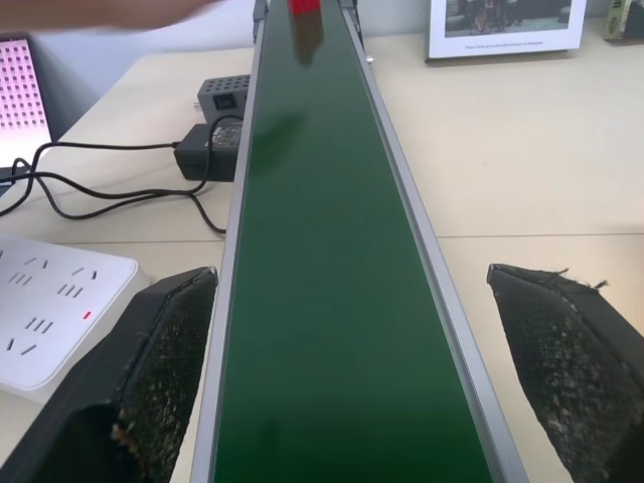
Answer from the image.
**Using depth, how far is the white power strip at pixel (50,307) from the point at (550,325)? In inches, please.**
10.5

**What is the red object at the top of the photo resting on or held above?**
The red object is on or just above the green conveyor belt.

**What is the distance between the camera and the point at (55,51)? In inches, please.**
27.6

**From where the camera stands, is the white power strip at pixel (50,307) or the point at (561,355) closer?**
point at (561,355)

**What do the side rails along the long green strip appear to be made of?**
The side rails appear to be made of silver-grey metal.

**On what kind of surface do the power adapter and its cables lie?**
A pale, cream-coloured tabletop.

